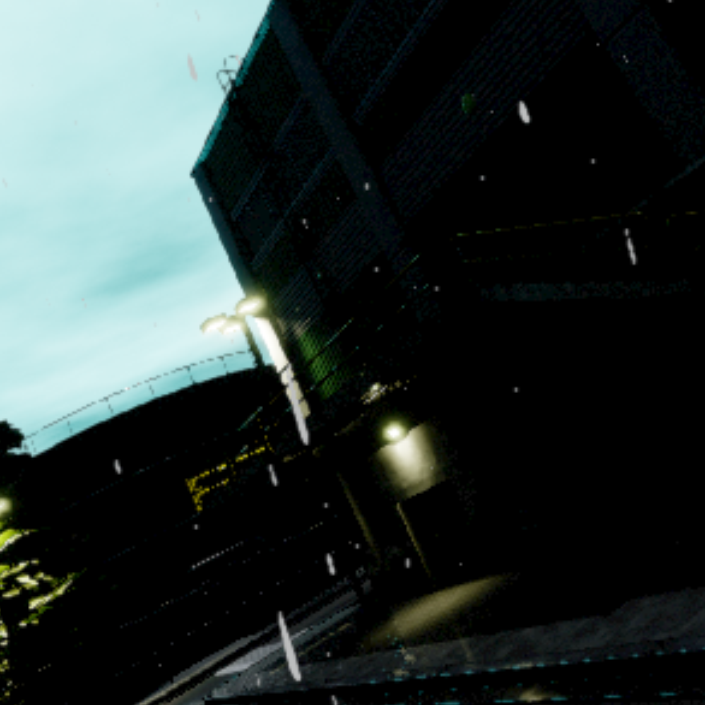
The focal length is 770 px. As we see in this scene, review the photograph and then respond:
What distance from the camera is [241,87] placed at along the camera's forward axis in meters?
22.0

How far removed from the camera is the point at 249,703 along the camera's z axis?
21.9m

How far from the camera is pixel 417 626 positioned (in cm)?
1825

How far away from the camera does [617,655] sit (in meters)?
9.52

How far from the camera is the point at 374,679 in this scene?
609 inches

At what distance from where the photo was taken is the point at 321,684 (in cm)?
1782

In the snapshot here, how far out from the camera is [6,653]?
35.5m

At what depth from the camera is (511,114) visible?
13.8 m
